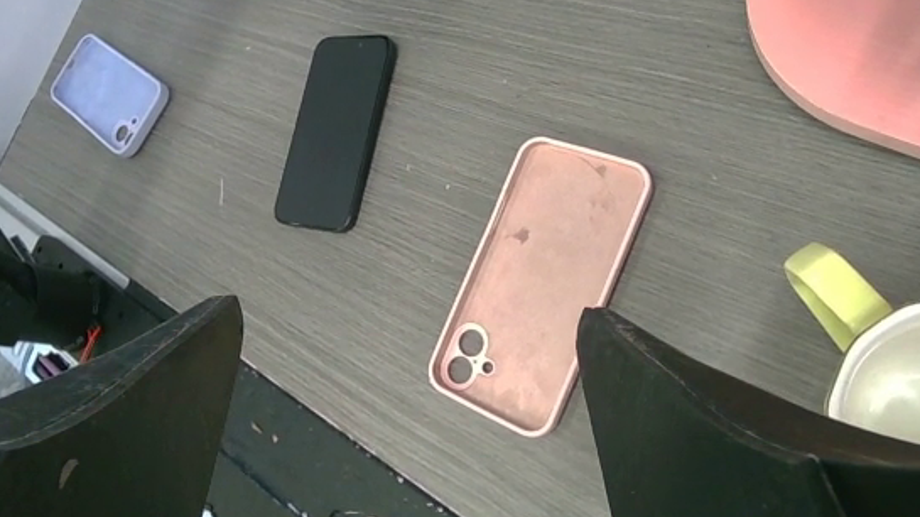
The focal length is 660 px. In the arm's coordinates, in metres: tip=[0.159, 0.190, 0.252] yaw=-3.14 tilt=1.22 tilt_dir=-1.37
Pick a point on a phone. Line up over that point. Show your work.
Phone: pixel (552, 250)
Where the gripper would land: (625, 389)
Error right in the image ≈ -0.034 m
Error up in the image ≈ 0.080 m
Image right, in the arm's axes = (cos(yaw), sin(yaw)) = (cos(-3.14), sin(-3.14)) = (-1.000, -0.002)
Image up, in the arm's axes = (-sin(yaw), cos(yaw)) = (0.002, -1.000)
Move = error right * image right + error up * image up = -0.034 * (-1.000, -0.002) + 0.080 * (0.002, -1.000) = (0.034, -0.080) m
Goal = tip + move = (0.159, 0.190) + (0.034, -0.080) = (0.193, 0.110) m
Distance to move = sqrt(0.034^2 + (-0.080)^2) = 0.087 m
Lined up to begin with (within 0.02 m)? 0.087 >= 0.02, so no
